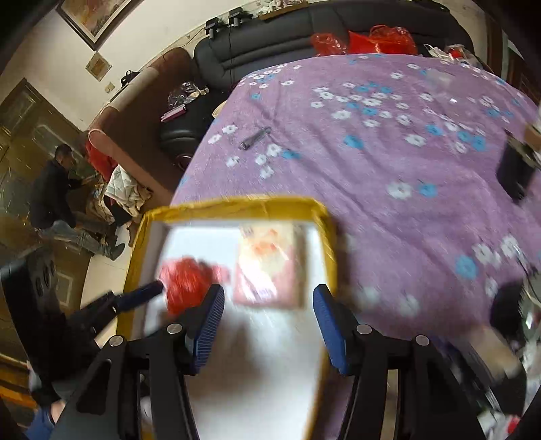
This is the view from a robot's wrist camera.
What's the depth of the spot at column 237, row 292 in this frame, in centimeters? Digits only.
18
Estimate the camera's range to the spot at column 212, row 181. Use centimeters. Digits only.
29
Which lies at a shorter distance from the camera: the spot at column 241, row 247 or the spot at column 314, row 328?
spot at column 314, row 328
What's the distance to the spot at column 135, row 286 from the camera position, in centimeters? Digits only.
22
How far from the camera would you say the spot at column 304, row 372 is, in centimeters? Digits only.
15
